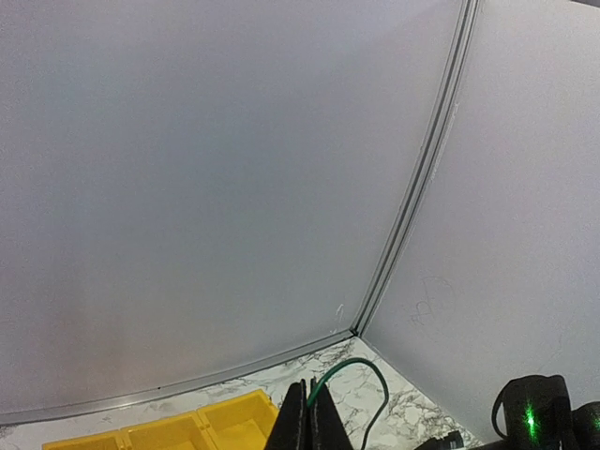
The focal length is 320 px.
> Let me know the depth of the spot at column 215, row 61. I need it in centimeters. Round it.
about 33 centimeters
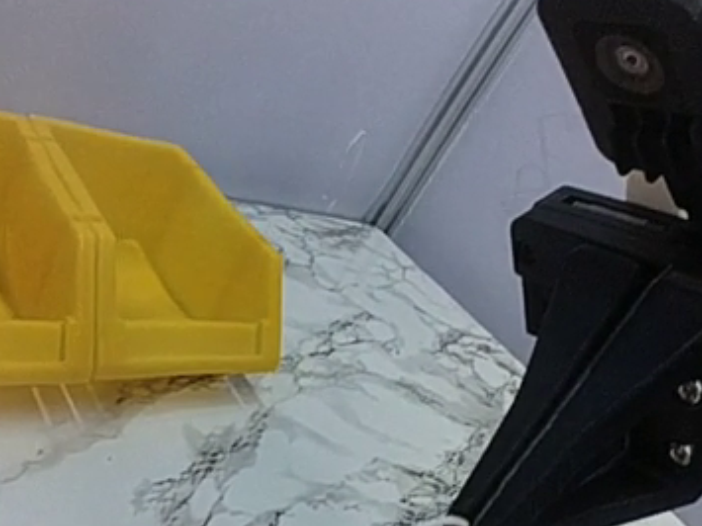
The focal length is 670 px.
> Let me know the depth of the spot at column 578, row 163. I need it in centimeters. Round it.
about 71 centimeters
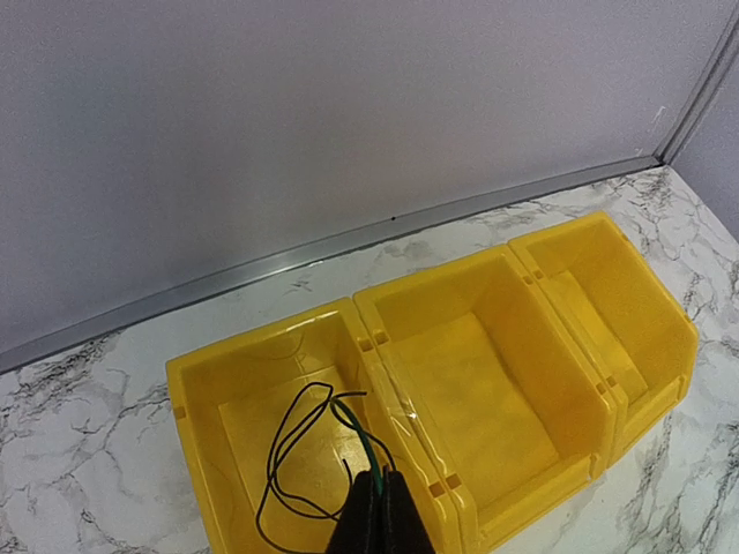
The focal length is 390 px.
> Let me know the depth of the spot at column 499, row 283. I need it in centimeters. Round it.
about 28 centimeters
